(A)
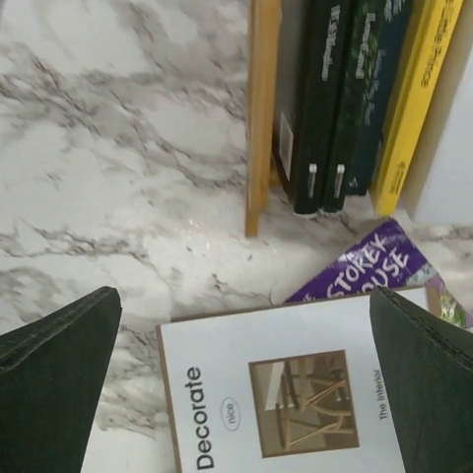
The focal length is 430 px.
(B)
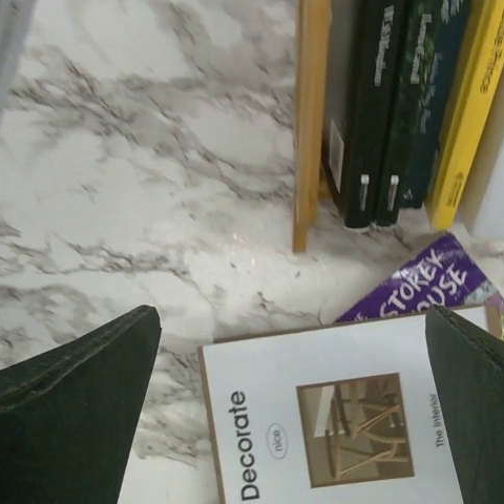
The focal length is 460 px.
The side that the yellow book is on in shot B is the right.
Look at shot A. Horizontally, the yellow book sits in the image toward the right.
